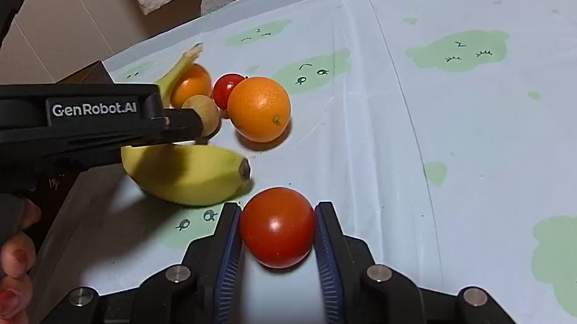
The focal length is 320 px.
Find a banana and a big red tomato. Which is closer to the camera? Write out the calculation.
Banana: at (189, 173), depth ≈ 14.8 cm
Big red tomato: at (276, 226), depth ≈ 10.6 cm
Comparison: 10.6 < 14.8
Answer: big red tomato
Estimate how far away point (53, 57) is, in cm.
127.5
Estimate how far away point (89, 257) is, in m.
0.16
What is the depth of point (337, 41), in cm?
24.4
